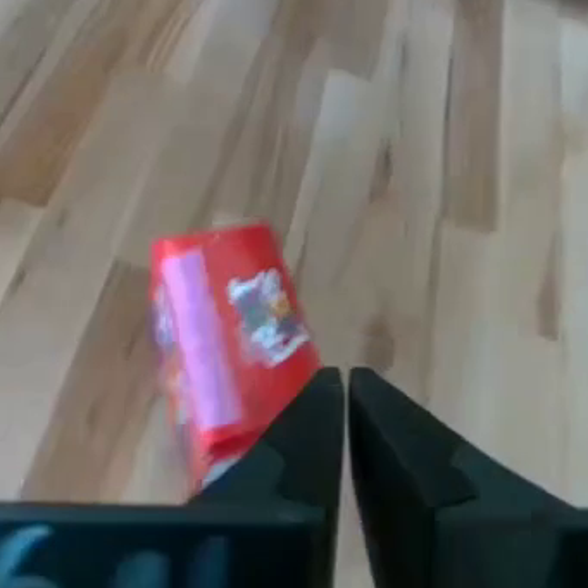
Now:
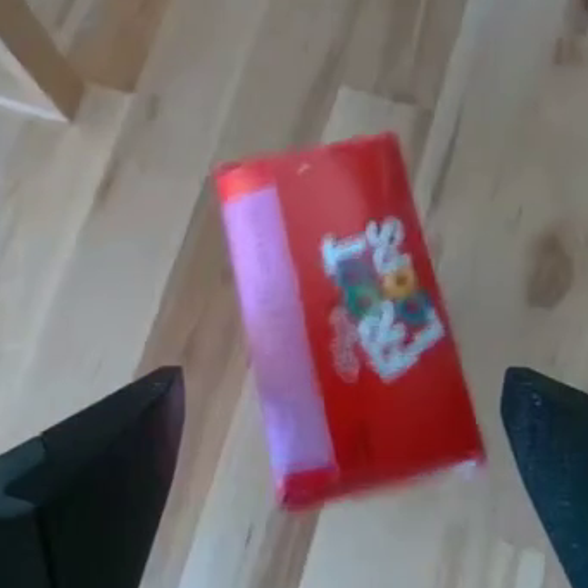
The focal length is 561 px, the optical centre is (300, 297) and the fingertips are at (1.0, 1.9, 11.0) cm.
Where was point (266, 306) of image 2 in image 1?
[193, 323]
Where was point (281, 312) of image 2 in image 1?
[204, 326]
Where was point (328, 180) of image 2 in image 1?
[232, 246]
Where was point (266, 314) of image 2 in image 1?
[193, 328]
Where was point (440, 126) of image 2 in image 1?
[293, 240]
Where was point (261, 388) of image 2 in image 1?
[192, 376]
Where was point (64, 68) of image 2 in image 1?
out of view
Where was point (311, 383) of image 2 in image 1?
[227, 368]
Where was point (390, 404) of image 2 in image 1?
[276, 379]
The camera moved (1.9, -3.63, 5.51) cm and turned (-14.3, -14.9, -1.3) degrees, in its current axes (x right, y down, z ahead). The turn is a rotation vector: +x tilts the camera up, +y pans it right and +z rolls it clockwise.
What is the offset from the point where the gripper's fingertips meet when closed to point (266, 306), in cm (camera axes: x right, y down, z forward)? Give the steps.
Same point in image 1: (193, 323)
Lens distortion: small
Corrected for the turn = (193, 323) rotated by (14.3, 14.9, 1.3) degrees = (341, 180)
Disparity in y = 180 - 306 = -126 px
Pixels from centre = 180 - 297 = -117 px
Depth = (focal length × move down - pixels from centre × move ahead) / disparity = (561 × (-3.63) - (-117) × 5.51) / (-126) = (-2036.43 - (-644.67)) / (-126) = -1391.76 / (-126) = 11.0 cm
Right of the camera = (x - centre x) × depth / focal length = (266 - 300) × 11.0 / 561 = -0.7 cm
Down from the camera = (y - centre y) × depth / focal length = (306 - 297) × 11.0 / 561 = 0.2 cm
Offset = (right, down, depth) - fingertips = (-0.7, 0.2, 11.0) - (1.0, 1.9, 11.0) = (-1.7, -1.7, 0.0) cm
Between the fingers? maybe
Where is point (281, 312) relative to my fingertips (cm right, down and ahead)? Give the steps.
Same point in image 1: (204, 326)
Lens distortion: small
Corrected for the turn = (204, 326) rotated by (14.3, 14.9, 1.3) degrees = (352, 184)
Disparity in y = 184 - 312 = -128 px
Pixels from centre = 184 - 297 = -113 px
Depth = (focal length × move down - pixels from centre × move ahead) / disparity = (561 × (-3.63) - (-113) × 5.51) / (-128) = (-2036.43 - (-622.63)) / (-128) = -1413.8 / (-128) = 11.0 cm
Right of the camera = (x - centre x) × depth / focal length = (281 - 300) × 11.0 / 561 = -0.4 cm
Down from the camera = (y - centre y) × depth / focal length = (312 - 297) × 11.0 / 561 = 0.3 cm
Offset = (right, down, depth) - fingertips = (-0.4, 0.3, 11.0) - (1.0, 1.9, 11.0) = (-1.4, -1.6, 0.0) cm
Between the fingers? maybe
